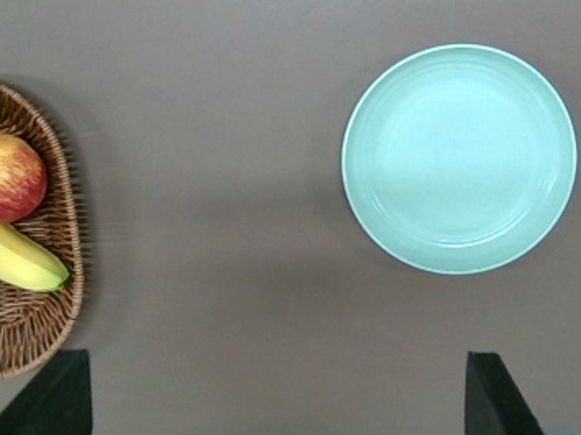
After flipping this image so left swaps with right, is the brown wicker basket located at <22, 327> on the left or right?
Right

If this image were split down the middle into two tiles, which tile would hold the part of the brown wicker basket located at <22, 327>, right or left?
Left

